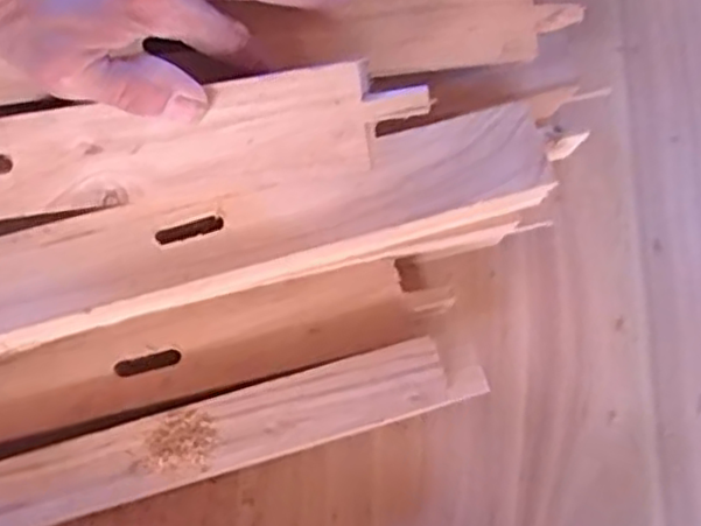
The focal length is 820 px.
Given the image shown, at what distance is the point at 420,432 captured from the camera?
48.7cm

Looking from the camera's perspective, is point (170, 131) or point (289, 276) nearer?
point (170, 131)

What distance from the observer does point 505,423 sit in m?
0.50

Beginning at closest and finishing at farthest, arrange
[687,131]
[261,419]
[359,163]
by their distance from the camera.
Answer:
[359,163] → [261,419] → [687,131]

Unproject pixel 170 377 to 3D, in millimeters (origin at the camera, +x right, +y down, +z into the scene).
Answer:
(-100, 63, 450)

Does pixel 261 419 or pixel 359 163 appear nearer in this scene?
pixel 359 163

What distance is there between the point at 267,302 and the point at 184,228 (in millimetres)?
72

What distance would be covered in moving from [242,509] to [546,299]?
226mm

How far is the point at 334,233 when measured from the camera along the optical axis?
428 mm

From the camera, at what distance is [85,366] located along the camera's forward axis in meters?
0.45

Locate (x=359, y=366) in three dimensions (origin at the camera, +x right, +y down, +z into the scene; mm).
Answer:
(4, 56, 446)

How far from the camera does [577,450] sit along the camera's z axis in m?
0.50

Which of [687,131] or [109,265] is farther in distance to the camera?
[687,131]

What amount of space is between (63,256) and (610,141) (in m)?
0.36

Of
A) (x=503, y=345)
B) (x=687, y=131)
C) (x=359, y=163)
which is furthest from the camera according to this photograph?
(x=687, y=131)

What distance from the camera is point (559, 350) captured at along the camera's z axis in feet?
1.69

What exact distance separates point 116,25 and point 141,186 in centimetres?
8.0

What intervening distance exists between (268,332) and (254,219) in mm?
70

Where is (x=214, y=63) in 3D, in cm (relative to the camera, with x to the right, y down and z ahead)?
(-7.0, -10.1, 41.0)

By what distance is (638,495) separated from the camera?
0.49 m

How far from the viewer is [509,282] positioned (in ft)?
1.72

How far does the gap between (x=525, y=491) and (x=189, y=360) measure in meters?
0.21

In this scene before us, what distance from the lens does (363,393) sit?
1.444 ft
